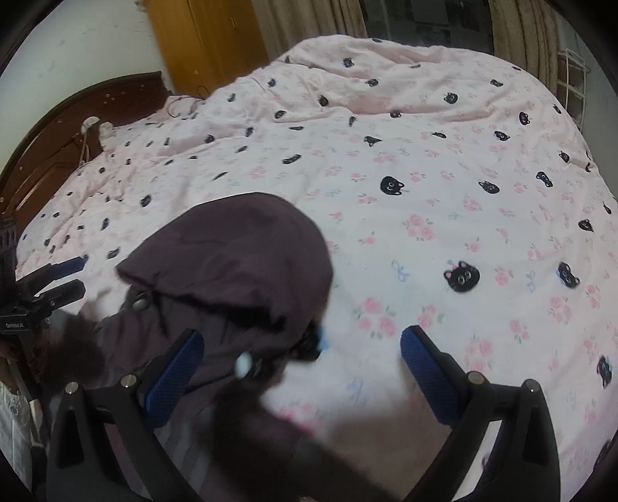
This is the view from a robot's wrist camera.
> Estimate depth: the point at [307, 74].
470 millimetres
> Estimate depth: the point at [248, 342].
138 millimetres
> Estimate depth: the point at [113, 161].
714 millimetres
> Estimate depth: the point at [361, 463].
100 millimetres
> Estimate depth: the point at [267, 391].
144 millimetres
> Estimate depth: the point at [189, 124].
561 millimetres
